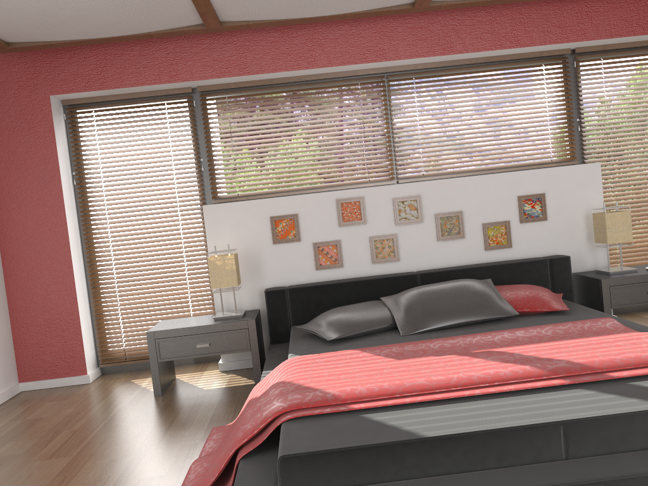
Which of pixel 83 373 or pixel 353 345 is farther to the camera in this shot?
pixel 83 373

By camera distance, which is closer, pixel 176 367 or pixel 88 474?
pixel 88 474

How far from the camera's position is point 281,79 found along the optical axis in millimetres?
4223

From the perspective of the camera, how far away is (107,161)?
424cm

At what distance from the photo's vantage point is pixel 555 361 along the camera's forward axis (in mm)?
2249

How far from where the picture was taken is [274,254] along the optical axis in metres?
4.03

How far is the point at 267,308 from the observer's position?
3.86 m

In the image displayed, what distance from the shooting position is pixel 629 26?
13.6 ft

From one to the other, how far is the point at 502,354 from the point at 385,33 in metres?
2.61

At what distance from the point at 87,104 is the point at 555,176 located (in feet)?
11.5

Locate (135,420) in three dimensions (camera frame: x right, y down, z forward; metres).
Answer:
(-1.07, 1.01, 3.19)

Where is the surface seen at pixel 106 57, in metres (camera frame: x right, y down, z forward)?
(-1.55, -1.32, 4.01)

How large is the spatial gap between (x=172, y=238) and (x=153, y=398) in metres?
1.25

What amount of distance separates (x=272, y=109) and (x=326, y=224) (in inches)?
40.4

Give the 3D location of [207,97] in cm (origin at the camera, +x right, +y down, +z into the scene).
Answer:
(-88, -111, 427)

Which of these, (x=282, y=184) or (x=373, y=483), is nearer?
(x=373, y=483)

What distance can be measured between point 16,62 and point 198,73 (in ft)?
4.21

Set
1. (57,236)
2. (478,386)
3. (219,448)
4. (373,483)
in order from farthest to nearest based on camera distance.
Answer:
(57,236), (219,448), (478,386), (373,483)

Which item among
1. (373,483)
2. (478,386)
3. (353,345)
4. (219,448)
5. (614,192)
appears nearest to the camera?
(373,483)

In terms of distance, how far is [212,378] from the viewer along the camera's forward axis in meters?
3.88

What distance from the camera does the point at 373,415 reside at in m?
2.03

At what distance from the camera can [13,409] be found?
3.68 meters

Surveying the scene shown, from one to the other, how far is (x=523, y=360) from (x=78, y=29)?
3154mm
